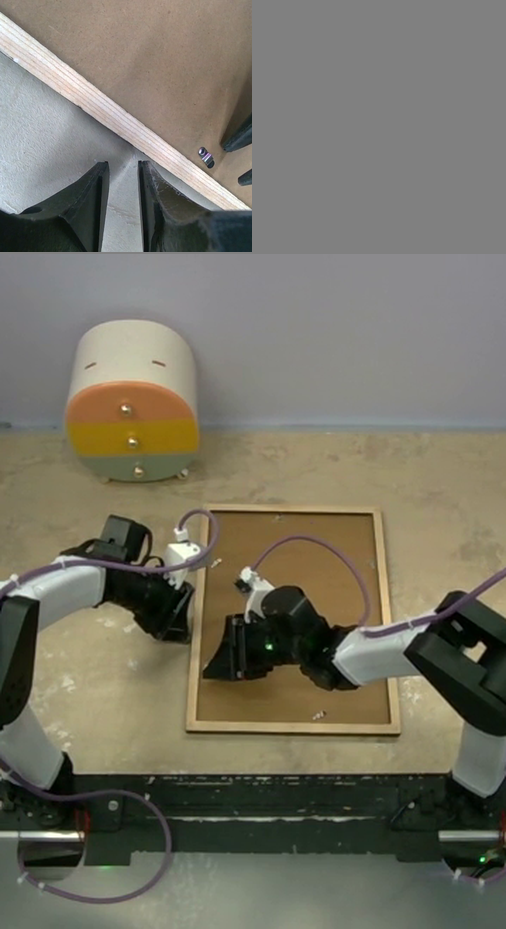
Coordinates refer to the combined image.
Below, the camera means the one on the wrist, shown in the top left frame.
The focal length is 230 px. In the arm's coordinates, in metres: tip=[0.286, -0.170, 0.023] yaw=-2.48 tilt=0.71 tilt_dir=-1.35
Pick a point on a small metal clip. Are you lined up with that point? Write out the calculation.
Small metal clip: pixel (207, 156)
Spot straight below the gripper: (119, 160)
Offset right in the picture ~ 0.071 m
Offset up in the picture ~ -0.003 m
Picture right, in the arm's axes = (cos(yaw), sin(yaw)) = (cos(-2.48), sin(-2.48)) = (-0.789, -0.614)
Picture up, in the arm's axes = (-sin(yaw), cos(yaw)) = (0.614, -0.789)
Move = offset right * picture right + offset up * picture up = 0.071 * (-0.789, -0.614) + (-0.003) * (0.614, -0.789) = (-0.058, -0.041) m
Target = tip + move = (0.286, -0.170) + (-0.058, -0.041) = (0.228, -0.211) m
Length of the move = sqrt((-0.058)**2 + (-0.041)**2) = 0.071 m
Lined up (within 0.02 m)? 0.071 >= 0.02, so no
